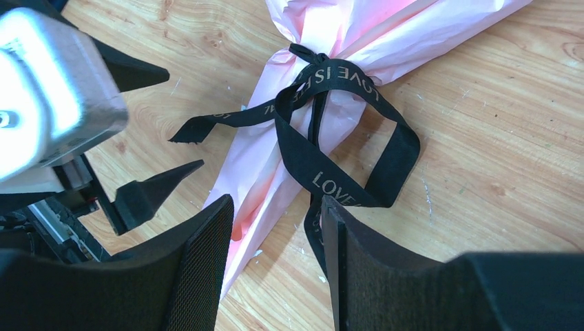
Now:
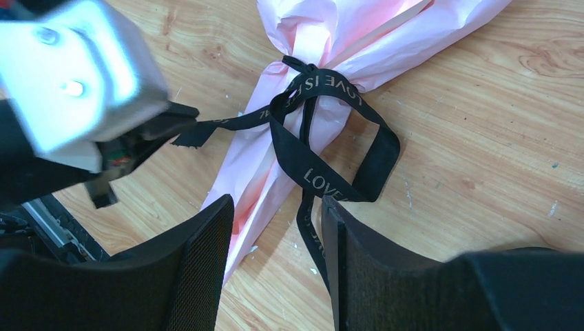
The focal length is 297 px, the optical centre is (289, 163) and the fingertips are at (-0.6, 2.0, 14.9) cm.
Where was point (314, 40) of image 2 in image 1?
[325, 26]
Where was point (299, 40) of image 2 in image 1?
[308, 26]
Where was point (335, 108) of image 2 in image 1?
[348, 104]
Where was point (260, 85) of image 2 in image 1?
[265, 76]
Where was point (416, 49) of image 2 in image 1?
[443, 36]
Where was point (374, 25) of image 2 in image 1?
[396, 8]
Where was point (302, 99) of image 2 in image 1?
[312, 93]
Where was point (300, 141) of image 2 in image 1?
[308, 141]
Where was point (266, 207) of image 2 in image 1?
[271, 210]
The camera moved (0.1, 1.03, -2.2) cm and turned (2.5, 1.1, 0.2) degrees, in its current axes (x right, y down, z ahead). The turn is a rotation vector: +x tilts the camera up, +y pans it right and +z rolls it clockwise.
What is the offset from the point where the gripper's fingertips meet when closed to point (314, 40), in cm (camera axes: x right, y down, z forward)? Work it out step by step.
Same point in image 1: (325, 26)
Lens distortion: small
Corrected for the turn = (325, 26) rotated by (-2.5, -1.1, -0.2) degrees = (318, 42)
Disparity in x = 318 − 314 = 4 px, too small to triangulate
Depth by eye ≈ 22.5 cm
Right of the camera = (x − centre x) × depth ÷ focal length = (314 − 289) × 22.5 ÷ 297 = 1.9 cm
Down from the camera = (y − centre y) × depth ÷ focal length = (40 − 163) × 22.5 ÷ 297 = -9.3 cm
From the fingertips = (right, down, depth) − fingertips = (1.9, -9.3, 22.5) − (-0.6, 2.0, 14.9) = (2.5, -11.3, 7.6) cm
If I closed now, would that point be between the fingertips? no
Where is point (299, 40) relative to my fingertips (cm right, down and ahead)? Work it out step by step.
Same point in image 1: (308, 26)
Lens distortion: small
Corrected for the turn = (308, 26) rotated by (-2.5, -1.1, -0.2) degrees = (302, 41)
Disparity in x = 302 − 299 = 3 px, too small to triangulate
Depth by eye ≈ 23.2 cm
Right of the camera = (x − centre x) × depth ÷ focal length = (299 − 289) × 23.2 ÷ 297 = 0.8 cm
Down from the camera = (y − centre y) × depth ÷ focal length = (40 − 163) × 23.2 ÷ 297 = -9.6 cm
From the fingertips = (right, down, depth) − fingertips = (0.8, -9.6, 23.2) − (-0.6, 2.0, 14.9) = (1.4, -11.6, 8.3) cm
If I closed now, would that point be between the fingertips? no
